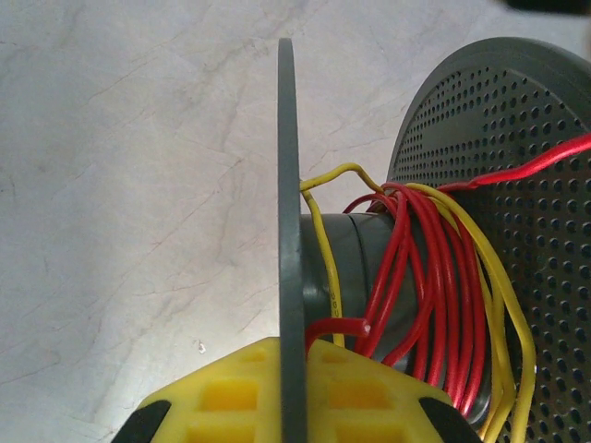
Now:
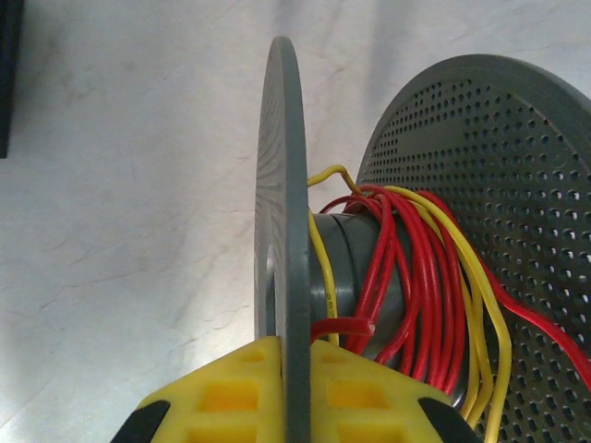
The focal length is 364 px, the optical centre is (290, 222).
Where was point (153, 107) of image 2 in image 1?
[67, 203]
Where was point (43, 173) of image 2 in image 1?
out of view
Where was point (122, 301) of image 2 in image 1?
[33, 401]
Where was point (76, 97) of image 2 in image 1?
out of view
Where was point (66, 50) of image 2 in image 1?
out of view
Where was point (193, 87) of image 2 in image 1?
[106, 182]
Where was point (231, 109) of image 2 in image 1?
[143, 200]
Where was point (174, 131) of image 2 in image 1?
[89, 223]
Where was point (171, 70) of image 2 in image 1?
[84, 169]
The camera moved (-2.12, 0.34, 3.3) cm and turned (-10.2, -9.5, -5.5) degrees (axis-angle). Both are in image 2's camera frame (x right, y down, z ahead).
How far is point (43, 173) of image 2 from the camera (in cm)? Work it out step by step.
Same point in image 1: out of view, so can't triangulate
Depth: about 25.8 cm
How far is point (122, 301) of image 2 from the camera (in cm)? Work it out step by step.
Same point in image 1: (33, 401)
Lens distortion: small
Without the rotation = (33, 401) rotated by (10.2, 9.5, 5.5) degrees = (116, 295)
Shift in x = 116 - 122 = -6 px, too small to triangulate
Depth: about 27.6 cm
